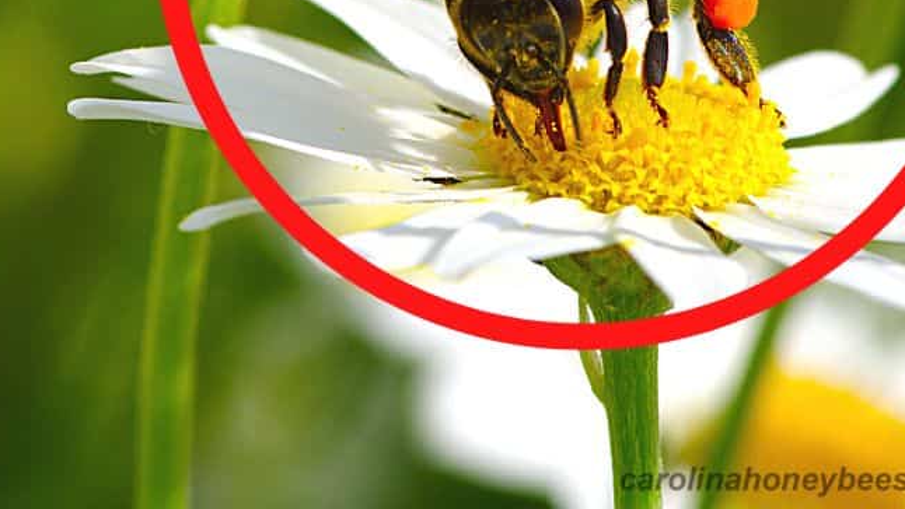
the white petal at pixel column 287, row 111 distance to camera - 85 mm.
the yellow flower center at pixel column 647, row 150 distance to camera - 87 mm.
point column 628, row 345 distance to camera - 84 mm.
point column 740, row 107 distance to camera - 91 mm.
point column 10, row 257 distance to camera - 140 mm.
point column 575, row 201 distance to camera - 85 mm.
